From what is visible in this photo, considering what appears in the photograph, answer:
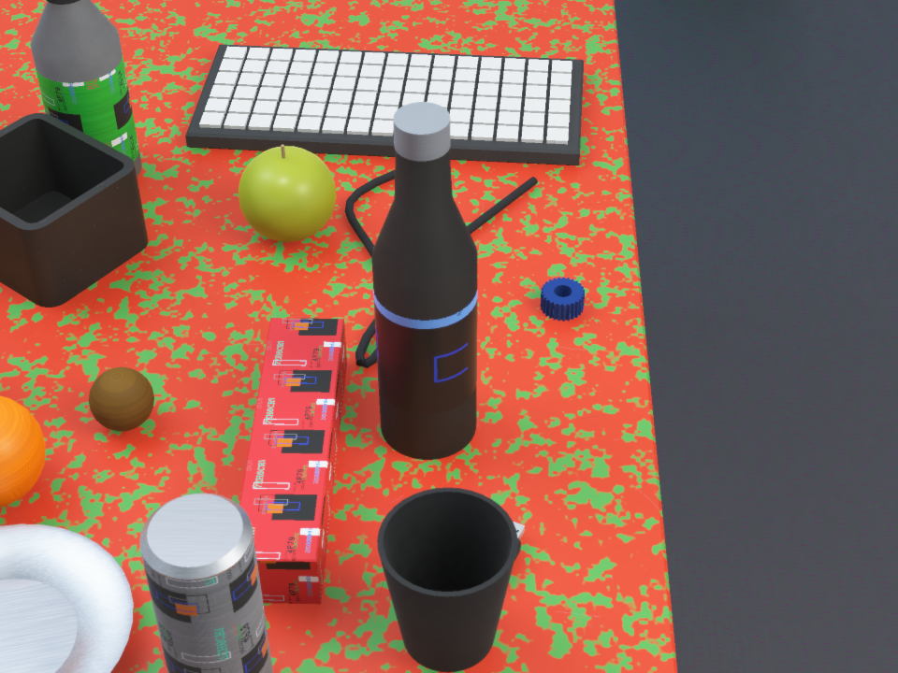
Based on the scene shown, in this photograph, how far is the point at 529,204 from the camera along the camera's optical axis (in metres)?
1.121

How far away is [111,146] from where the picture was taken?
1.111 meters

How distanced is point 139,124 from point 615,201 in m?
0.379

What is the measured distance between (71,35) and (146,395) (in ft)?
0.918

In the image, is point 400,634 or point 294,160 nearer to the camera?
point 400,634

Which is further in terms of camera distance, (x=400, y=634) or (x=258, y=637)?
(x=400, y=634)

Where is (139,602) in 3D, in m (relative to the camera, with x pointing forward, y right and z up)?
(0.856, -0.173, -0.149)

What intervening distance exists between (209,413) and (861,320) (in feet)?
4.506

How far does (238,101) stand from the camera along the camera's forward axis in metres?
1.192

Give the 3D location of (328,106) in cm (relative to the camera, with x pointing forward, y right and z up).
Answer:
(118.6, -9.3, 17.9)

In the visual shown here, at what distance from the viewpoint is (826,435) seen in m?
1.965

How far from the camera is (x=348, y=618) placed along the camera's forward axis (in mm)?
847

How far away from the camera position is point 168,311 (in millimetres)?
1036

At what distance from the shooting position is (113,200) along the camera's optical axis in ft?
3.406

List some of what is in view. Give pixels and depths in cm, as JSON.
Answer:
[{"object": "keyboard", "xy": [369, 95], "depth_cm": 119.6}, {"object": "cup", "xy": [447, 559], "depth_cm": 83.6}]

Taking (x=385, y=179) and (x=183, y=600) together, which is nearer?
(x=183, y=600)

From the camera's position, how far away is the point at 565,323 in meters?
1.024

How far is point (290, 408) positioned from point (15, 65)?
0.513m
